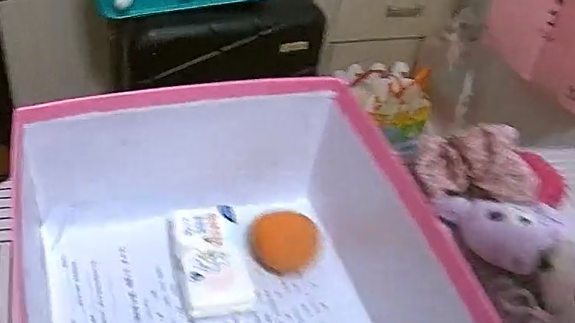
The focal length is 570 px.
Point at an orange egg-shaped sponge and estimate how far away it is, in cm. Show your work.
Pixel: (281, 237)
Opposite edges: (249, 242), (319, 242)
Span in pixels = 319 - 249 = 70 px
Physical span ≈ 4.5 cm
Distance = focal length * physical span / span in pixels = 570 * 4.5 / 70 = 36.6 cm
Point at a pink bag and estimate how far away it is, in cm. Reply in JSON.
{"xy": [558, 12], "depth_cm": 91.3}
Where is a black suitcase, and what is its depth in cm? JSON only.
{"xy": [273, 36], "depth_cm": 88.2}
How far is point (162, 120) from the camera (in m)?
0.326
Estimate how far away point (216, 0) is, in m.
0.830
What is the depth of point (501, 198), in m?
0.418
